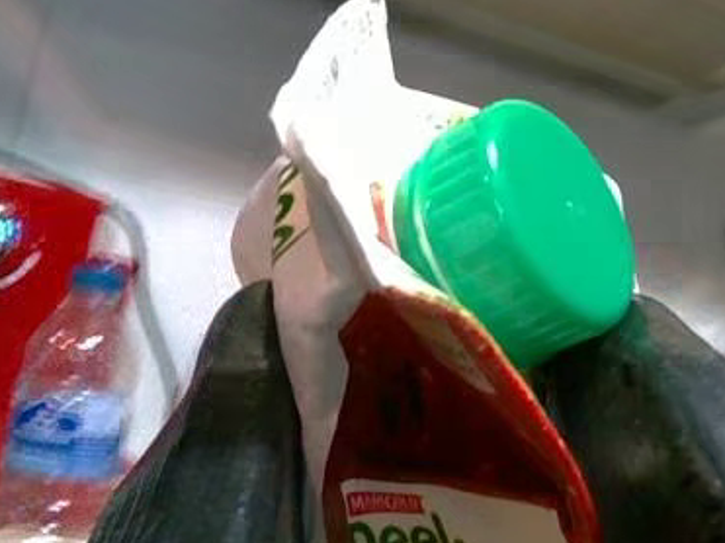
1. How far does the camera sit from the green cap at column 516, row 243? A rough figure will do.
3 in from the camera.
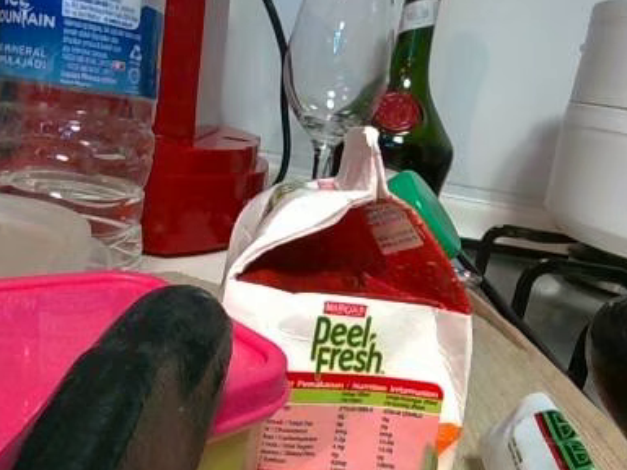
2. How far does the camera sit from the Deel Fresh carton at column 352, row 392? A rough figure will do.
6 in from the camera.
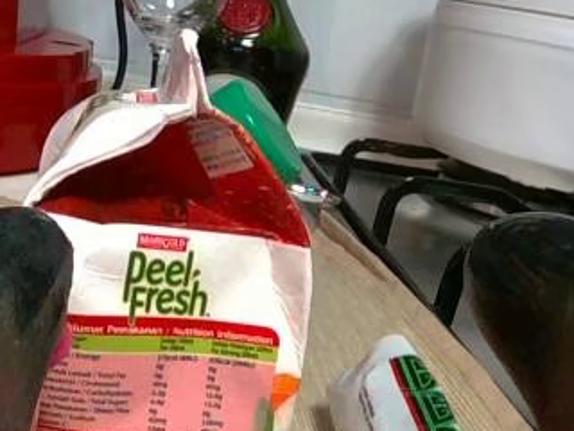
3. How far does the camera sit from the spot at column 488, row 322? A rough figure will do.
4 in from the camera.
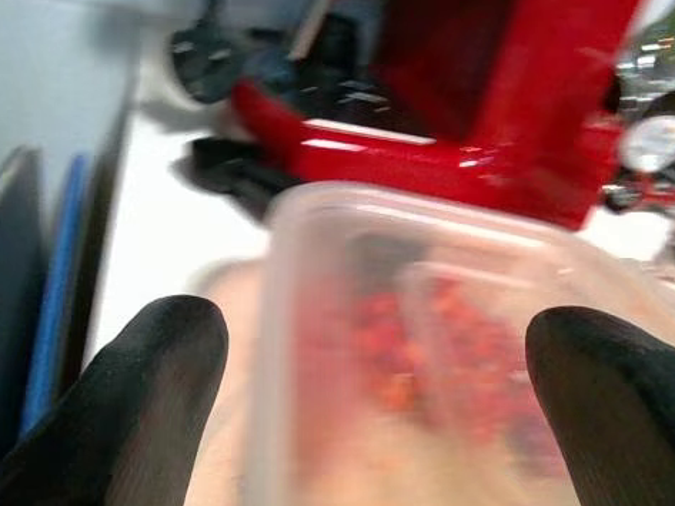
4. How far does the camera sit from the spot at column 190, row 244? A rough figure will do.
11 in from the camera.
